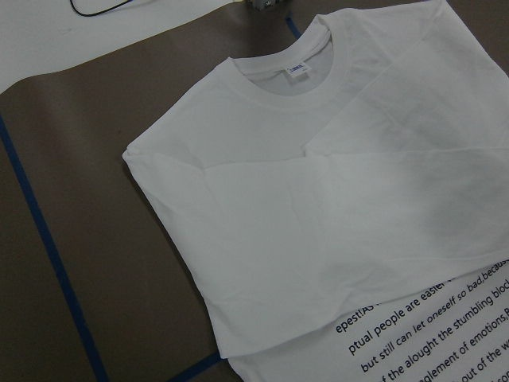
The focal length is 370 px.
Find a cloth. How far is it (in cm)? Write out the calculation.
Location: (316, 195)
Endpoints: (289, 47), (384, 301)
Size in pixels = √((384 - 289)² + (301 - 47)²) = 271 px
Real size ≈ 35.0 cm
Distance from the camera = focal length × real size / size in pixels = 370 × 35.0 / 271 = 47.8 cm
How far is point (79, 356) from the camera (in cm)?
35.8
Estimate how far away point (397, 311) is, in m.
0.400
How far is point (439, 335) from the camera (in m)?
0.396
